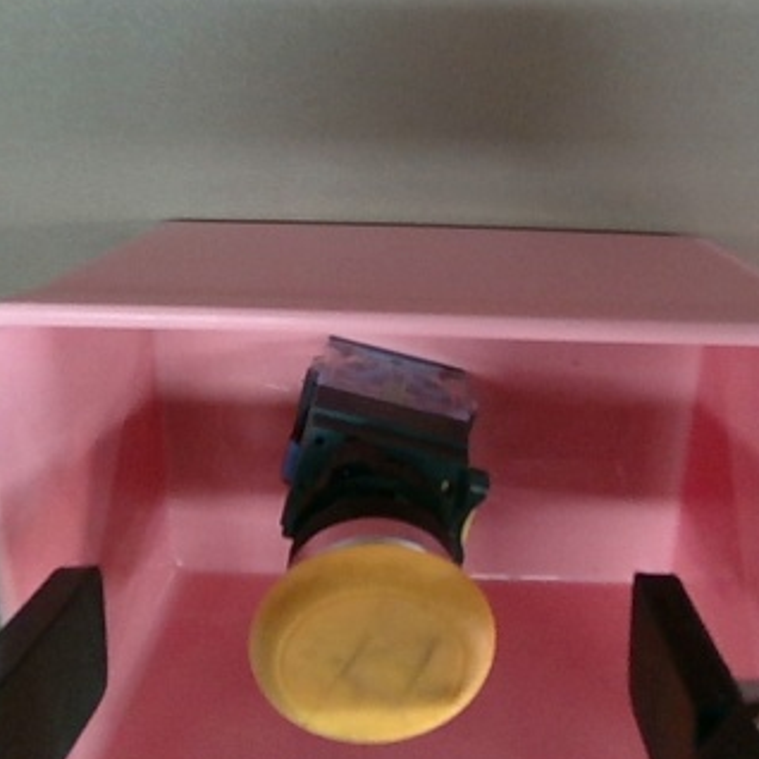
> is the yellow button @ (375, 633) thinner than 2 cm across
no
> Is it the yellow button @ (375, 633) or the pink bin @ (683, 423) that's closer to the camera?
the yellow button
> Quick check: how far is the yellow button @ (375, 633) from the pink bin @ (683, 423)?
10.8 cm
